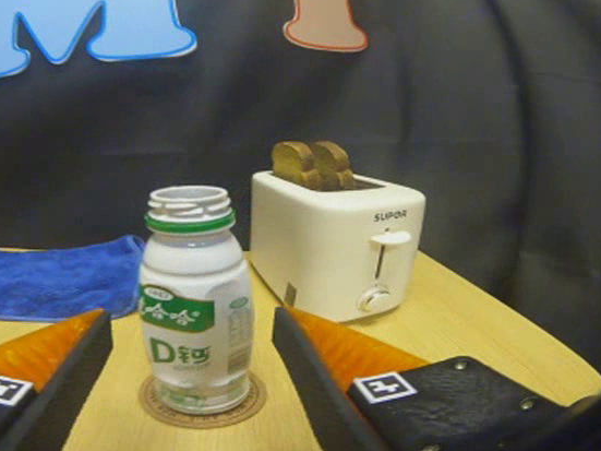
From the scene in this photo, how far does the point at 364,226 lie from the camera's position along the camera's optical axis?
0.986 feet

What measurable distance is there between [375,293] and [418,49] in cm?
48.6

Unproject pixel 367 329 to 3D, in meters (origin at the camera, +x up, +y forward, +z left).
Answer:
(-0.112, 0.342, -0.073)

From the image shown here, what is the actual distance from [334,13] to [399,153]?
27.4 centimetres

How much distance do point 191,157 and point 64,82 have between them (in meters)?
0.222

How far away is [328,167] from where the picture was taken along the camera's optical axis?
36.8cm

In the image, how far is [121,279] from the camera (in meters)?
0.354

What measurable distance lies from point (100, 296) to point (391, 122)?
516 millimetres

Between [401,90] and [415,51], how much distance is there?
90 millimetres

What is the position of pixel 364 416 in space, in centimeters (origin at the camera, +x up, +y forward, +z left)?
(-5.3, 7.9, -2.2)

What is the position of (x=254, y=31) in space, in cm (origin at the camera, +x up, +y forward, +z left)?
(31.7, 45.4, 4.1)

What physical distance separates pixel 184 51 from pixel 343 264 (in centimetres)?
37.7

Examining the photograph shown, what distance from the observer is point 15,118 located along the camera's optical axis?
0.369m

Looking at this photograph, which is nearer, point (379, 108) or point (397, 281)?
point (397, 281)

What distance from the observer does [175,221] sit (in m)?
0.153

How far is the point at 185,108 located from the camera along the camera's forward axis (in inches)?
17.88

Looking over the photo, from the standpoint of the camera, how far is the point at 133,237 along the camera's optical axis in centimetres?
43.6

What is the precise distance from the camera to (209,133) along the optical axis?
0.478 meters

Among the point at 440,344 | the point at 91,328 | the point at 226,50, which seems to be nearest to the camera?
the point at 91,328

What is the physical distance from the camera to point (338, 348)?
0.394 feet

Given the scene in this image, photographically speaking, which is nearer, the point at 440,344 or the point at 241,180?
the point at 440,344

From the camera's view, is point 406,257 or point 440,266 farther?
point 440,266

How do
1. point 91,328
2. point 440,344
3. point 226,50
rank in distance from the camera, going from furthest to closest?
point 226,50 > point 440,344 > point 91,328
